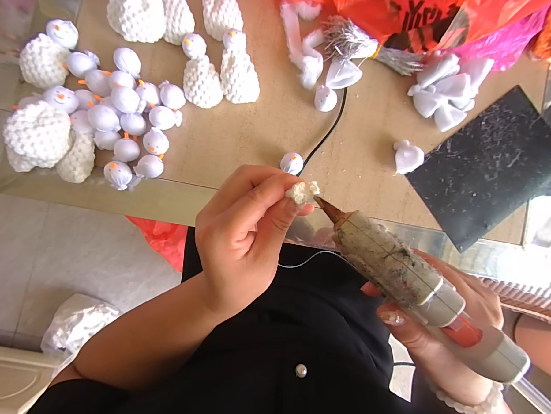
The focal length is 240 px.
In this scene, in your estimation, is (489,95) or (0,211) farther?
(0,211)

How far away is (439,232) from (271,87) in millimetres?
280

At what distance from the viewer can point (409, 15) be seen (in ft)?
0.876

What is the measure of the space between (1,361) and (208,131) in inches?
41.45

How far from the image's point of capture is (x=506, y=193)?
31.5 centimetres

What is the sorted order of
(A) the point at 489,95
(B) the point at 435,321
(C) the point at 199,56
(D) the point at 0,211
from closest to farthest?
(B) the point at 435,321 < (C) the point at 199,56 < (A) the point at 489,95 < (D) the point at 0,211

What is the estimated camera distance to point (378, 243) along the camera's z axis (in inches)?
5.36

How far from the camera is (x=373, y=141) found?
1.004ft

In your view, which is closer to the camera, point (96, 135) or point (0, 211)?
point (96, 135)

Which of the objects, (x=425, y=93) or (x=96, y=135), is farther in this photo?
(x=425, y=93)

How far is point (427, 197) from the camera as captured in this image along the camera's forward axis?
30.9cm

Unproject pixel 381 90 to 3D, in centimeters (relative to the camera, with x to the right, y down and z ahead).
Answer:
(13.5, -14.9, 30.7)

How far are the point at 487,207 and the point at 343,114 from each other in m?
0.223

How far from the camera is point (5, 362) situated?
2.446 feet

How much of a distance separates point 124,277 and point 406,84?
108.5 cm

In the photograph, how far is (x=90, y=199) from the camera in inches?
11.08

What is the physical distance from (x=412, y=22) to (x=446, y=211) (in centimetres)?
22.5

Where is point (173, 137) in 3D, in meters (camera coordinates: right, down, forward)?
(-0.122, -0.082, 0.287)

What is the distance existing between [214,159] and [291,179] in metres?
0.162

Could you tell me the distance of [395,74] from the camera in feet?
1.002

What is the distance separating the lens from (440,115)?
0.298m

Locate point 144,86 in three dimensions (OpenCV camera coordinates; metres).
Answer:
(-0.142, -0.131, 0.262)

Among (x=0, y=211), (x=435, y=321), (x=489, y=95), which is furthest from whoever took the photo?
(x=0, y=211)
